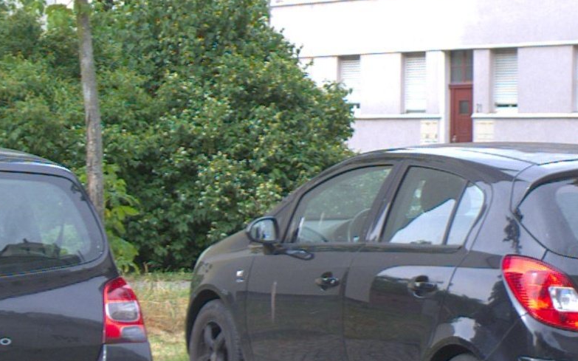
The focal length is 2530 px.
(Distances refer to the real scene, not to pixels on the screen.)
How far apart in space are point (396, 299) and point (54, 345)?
253cm

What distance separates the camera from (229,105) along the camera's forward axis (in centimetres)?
2402

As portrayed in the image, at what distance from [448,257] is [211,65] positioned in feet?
44.1

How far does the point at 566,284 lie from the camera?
419 inches

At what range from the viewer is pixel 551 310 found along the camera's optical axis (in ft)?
34.7

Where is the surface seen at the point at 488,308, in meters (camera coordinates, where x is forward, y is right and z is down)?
(10.87, 0.85, 0.54)

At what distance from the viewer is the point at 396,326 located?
11.6 meters

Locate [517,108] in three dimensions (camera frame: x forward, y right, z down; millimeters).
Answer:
(59029, 5292, -1671)

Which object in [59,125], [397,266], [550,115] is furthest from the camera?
[550,115]

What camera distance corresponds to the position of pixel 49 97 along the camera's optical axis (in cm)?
2283

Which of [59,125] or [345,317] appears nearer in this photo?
[345,317]

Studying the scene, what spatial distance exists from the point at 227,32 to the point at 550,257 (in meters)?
14.5

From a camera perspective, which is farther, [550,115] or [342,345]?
[550,115]

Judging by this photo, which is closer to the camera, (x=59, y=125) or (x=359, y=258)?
(x=359, y=258)

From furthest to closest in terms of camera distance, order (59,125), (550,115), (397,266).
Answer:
(550,115), (59,125), (397,266)

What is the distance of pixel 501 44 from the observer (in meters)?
59.2

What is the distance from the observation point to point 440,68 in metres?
62.1

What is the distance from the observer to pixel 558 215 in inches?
430

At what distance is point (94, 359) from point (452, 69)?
5212cm

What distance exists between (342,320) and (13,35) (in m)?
11.7

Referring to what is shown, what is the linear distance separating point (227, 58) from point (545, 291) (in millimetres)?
14410

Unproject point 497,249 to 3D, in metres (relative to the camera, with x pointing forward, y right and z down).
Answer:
(11.00, 0.90, 0.29)

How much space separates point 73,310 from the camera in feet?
30.8
